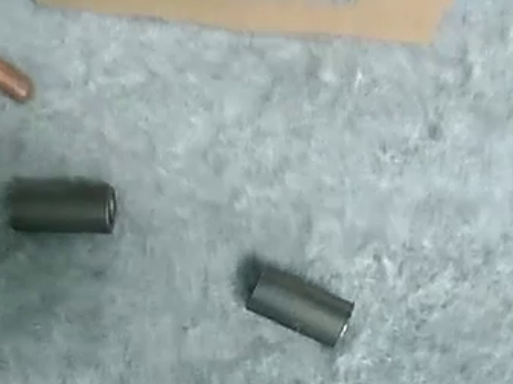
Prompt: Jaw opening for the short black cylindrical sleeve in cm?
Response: 1.9

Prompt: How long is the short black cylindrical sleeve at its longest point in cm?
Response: 3.7

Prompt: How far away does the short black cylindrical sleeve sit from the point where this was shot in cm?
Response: 23.6

